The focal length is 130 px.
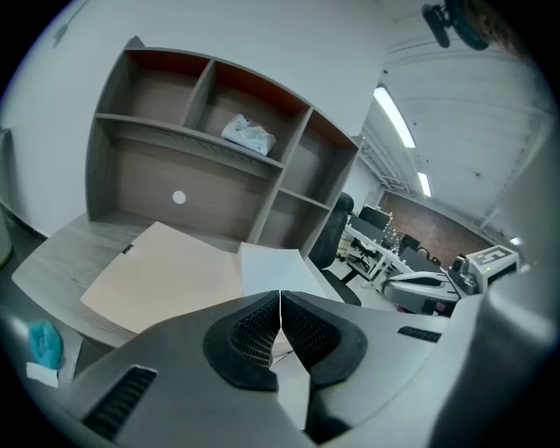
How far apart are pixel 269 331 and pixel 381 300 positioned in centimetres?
275.0

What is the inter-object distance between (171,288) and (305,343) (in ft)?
0.959

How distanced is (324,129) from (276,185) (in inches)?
11.79

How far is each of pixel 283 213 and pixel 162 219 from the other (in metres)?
0.519

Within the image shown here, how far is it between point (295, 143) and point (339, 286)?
3.557 feet

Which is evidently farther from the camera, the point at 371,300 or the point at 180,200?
the point at 371,300

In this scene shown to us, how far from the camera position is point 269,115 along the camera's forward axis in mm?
396

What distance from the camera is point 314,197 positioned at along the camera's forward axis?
2.024 ft

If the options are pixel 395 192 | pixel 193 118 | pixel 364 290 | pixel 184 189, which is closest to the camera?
pixel 193 118

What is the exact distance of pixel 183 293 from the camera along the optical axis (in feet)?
0.757

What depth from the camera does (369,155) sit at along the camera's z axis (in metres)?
3.018

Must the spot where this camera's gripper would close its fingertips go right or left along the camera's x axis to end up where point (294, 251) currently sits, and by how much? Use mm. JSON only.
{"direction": "right", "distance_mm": 53}

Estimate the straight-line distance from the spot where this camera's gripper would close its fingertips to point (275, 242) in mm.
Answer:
561

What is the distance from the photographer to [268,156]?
1.567ft

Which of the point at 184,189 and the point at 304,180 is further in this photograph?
the point at 304,180

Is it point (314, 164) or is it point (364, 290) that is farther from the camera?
point (364, 290)

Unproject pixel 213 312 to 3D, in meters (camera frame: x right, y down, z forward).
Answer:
(-0.037, 0.050, 0.063)

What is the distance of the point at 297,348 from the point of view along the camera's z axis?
2.99 inches

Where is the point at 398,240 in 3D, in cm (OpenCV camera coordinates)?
(208.5, 24.5, 182.2)

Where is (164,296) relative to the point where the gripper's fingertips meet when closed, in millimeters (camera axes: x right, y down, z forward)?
(-232, 84, 83)

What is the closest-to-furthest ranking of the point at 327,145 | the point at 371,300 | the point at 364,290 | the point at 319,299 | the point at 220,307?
the point at 220,307, the point at 319,299, the point at 327,145, the point at 371,300, the point at 364,290

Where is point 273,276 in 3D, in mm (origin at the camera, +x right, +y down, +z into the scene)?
(-15, 158, 403)

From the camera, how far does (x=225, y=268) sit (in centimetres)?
37.6

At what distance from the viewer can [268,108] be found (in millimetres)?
382

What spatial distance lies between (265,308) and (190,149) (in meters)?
0.503

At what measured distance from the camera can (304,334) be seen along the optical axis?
0.071m

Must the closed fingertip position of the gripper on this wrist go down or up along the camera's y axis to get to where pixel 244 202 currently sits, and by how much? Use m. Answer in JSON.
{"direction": "up", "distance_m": 0.149}
